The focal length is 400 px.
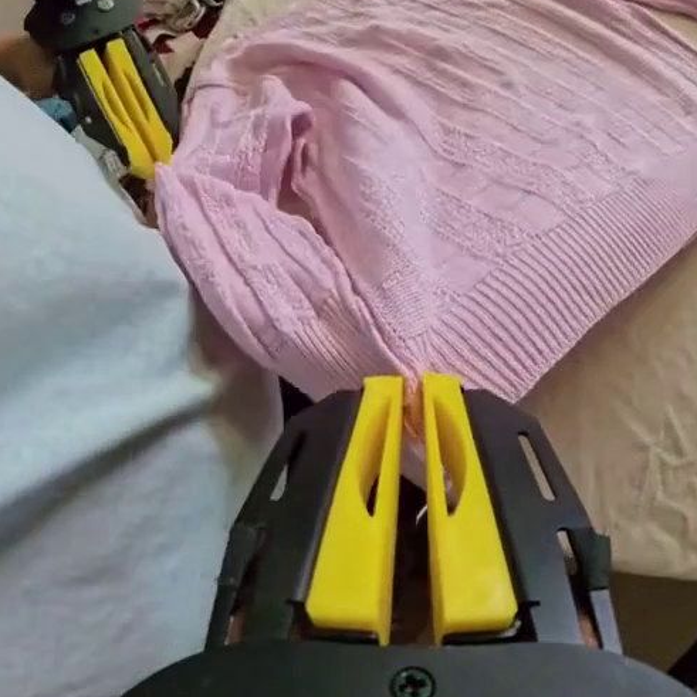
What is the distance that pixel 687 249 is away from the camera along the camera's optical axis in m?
0.213

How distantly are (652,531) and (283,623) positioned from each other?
0.810 ft

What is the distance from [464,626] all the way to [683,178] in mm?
326

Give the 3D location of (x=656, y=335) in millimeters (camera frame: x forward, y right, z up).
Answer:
(211, 200, 12)

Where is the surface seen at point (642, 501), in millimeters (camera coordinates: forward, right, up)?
(191, 180, -93)

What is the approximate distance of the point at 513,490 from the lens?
2.89 inches

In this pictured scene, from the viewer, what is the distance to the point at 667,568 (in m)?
0.173

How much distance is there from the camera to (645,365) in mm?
210

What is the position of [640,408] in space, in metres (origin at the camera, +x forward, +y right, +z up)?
(0.205, 0.183, -0.035)

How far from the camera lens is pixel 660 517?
0.184 m

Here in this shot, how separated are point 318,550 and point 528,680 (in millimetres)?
42

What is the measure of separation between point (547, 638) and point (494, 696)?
0.62 inches

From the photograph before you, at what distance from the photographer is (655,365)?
207 mm

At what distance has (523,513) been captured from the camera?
0.224 ft

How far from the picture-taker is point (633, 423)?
0.671 feet

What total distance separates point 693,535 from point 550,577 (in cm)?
22.9

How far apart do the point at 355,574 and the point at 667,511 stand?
239mm

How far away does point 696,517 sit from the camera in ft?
0.570
